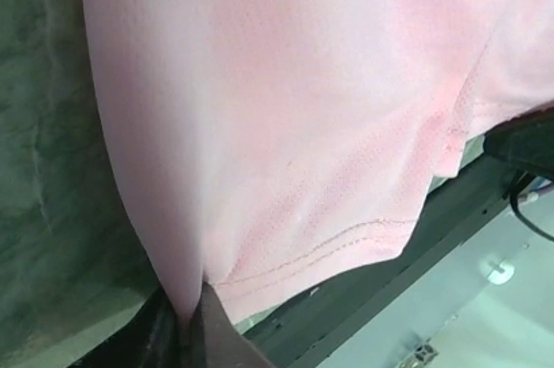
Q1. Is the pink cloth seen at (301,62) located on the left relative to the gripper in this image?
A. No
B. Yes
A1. A.

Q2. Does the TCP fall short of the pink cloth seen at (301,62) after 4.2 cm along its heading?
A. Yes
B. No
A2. B.

